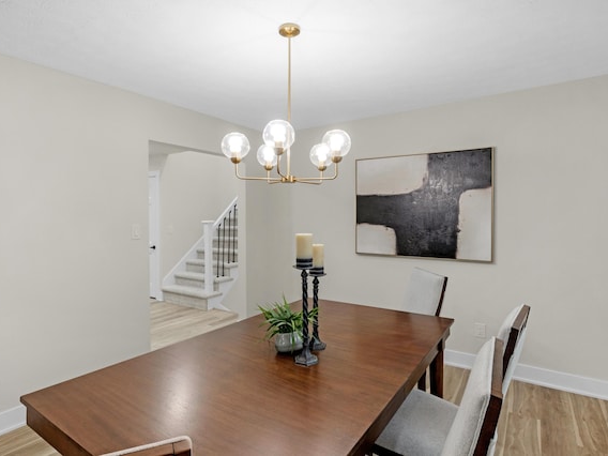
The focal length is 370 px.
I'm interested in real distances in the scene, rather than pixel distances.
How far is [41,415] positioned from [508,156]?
3405 millimetres

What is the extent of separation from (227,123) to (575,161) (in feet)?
10.2

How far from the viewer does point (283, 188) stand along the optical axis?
4.41 metres

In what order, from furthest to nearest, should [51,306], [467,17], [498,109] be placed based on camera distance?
[498,109] → [51,306] → [467,17]

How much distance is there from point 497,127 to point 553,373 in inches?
79.4

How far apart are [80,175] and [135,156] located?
483mm

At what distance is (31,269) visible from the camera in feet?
7.81

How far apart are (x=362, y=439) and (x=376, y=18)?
1.91m

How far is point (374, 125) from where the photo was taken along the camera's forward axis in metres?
3.76

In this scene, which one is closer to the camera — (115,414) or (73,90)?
(115,414)

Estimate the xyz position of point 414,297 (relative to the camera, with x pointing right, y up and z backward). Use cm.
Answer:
(76, -47, -255)

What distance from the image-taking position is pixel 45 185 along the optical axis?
2444 mm

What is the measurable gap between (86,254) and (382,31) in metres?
2.50

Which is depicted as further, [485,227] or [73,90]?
[485,227]

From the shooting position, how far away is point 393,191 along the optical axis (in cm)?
361

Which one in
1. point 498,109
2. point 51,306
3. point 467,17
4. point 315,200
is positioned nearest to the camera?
point 467,17

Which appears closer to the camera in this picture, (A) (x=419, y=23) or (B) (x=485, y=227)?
(A) (x=419, y=23)

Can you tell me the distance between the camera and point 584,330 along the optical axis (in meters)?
2.85

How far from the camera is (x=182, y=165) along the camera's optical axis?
6077 millimetres

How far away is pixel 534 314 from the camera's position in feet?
9.91

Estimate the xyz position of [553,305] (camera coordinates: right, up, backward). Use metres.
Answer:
(1.96, -0.61, -2.95)

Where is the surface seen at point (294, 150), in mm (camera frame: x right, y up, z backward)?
(-110, 909, -4307)

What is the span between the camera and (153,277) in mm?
5880
